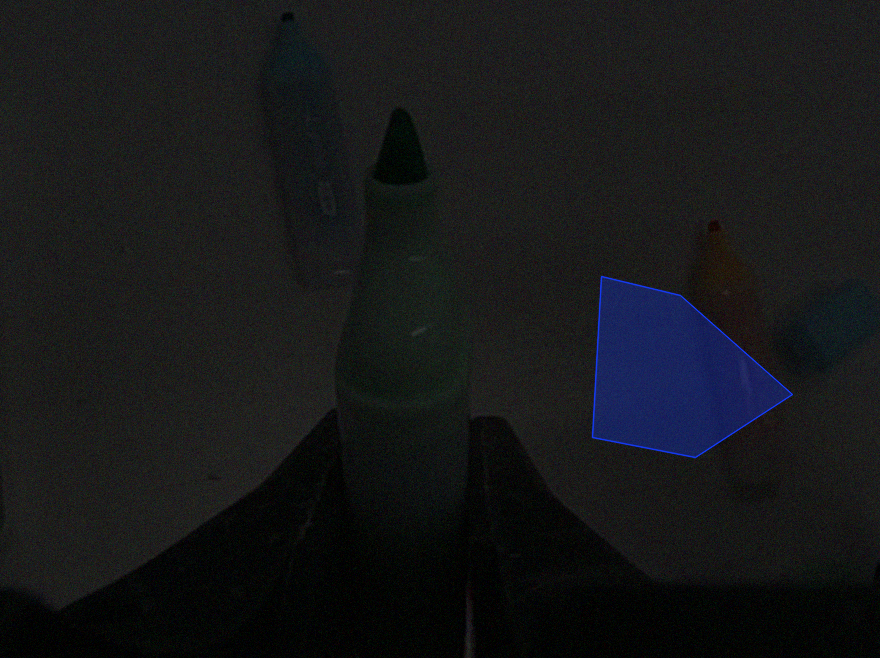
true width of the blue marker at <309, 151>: 25mm.
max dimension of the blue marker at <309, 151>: 104mm.
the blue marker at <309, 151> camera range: 338mm.
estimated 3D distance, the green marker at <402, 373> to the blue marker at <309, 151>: 252mm.
